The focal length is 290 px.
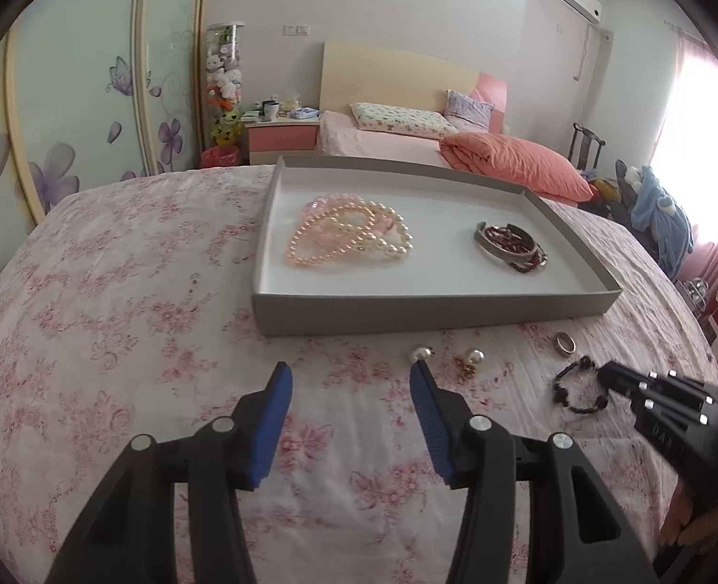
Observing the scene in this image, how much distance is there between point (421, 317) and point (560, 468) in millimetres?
123

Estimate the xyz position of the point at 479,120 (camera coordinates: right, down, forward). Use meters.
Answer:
(0.936, -1.326, 1.820)

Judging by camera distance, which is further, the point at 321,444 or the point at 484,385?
the point at 484,385

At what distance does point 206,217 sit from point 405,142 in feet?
4.917

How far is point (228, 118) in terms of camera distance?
1.543m

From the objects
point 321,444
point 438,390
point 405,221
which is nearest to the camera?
point 438,390

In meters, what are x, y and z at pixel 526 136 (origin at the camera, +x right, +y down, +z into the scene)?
(1.602, -1.486, 2.152)

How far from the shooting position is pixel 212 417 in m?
0.124

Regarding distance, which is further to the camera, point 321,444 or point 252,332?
point 252,332

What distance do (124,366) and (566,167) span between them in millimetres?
1648

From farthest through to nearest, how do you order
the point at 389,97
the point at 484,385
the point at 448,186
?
the point at 389,97
the point at 448,186
the point at 484,385

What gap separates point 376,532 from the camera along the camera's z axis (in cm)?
9.7

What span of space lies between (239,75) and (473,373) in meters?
2.131

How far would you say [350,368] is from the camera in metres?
0.159

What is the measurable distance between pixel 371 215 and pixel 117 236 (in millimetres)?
255

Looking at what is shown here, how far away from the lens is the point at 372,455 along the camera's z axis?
0.125m

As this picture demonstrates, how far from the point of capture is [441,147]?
1.439m

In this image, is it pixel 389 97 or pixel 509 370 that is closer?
pixel 509 370

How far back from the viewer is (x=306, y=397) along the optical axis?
14.3 centimetres

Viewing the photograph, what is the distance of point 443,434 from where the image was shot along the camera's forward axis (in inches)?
2.97

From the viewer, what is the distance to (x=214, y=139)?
1.669 m

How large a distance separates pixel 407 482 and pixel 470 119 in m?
2.346

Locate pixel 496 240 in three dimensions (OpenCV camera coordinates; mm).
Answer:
(139, -52, 268)
